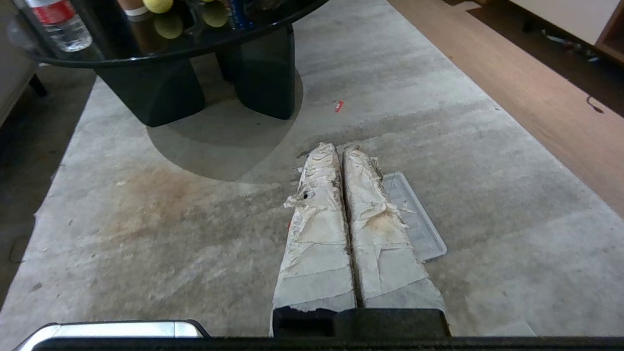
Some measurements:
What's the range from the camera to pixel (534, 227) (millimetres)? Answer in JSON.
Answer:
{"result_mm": 779}
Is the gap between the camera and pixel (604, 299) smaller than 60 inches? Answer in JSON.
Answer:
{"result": true}
